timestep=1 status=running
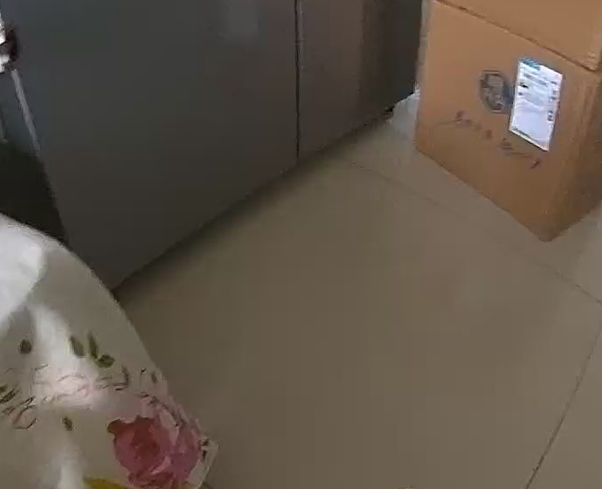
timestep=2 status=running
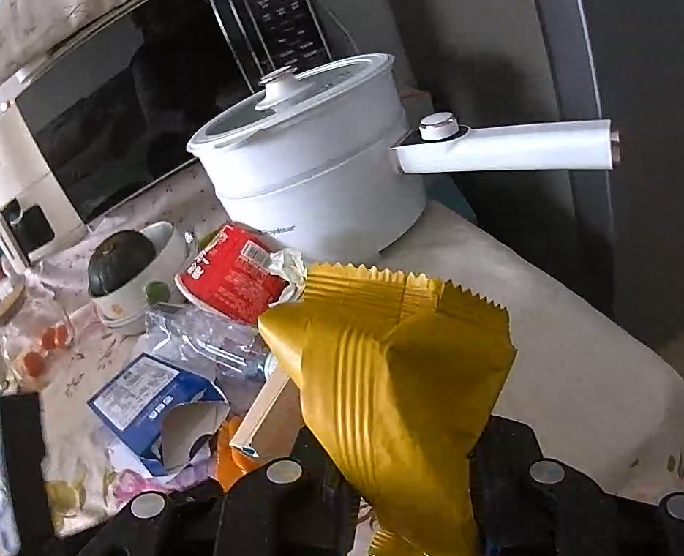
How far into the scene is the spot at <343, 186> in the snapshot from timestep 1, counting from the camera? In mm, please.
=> 897
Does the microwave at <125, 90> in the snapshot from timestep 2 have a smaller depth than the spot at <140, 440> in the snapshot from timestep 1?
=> nope
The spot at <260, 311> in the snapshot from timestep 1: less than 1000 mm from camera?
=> yep
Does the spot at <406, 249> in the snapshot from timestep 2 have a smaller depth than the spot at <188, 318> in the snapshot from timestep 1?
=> yep
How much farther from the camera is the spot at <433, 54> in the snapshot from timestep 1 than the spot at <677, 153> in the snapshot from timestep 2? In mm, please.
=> 528
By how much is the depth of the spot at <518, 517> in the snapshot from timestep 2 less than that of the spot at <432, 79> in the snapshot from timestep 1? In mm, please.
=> 842
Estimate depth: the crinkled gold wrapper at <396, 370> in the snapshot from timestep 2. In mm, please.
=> 76
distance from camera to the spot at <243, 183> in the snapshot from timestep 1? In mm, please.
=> 749
